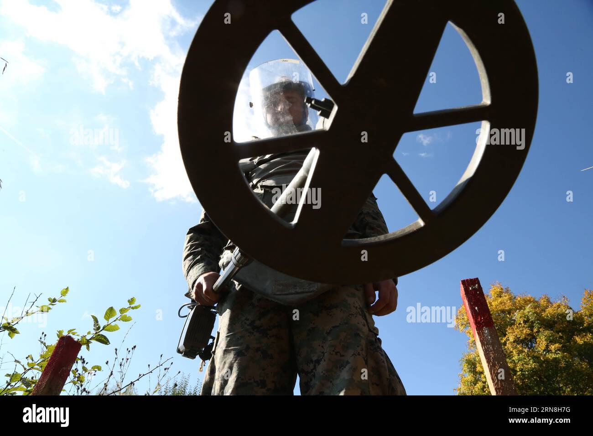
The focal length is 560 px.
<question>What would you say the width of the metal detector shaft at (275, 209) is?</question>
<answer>3.3 centimeters.</answer>
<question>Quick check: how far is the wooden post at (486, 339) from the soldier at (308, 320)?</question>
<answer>54.6 centimeters.</answer>
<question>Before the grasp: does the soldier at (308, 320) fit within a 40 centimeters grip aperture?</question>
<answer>No.</answer>
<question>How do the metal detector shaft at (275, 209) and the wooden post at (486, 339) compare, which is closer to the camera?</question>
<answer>The metal detector shaft.</answer>
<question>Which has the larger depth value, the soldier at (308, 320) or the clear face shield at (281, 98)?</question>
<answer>The clear face shield.</answer>
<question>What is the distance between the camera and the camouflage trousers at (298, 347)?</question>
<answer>153.1 centimeters.</answer>
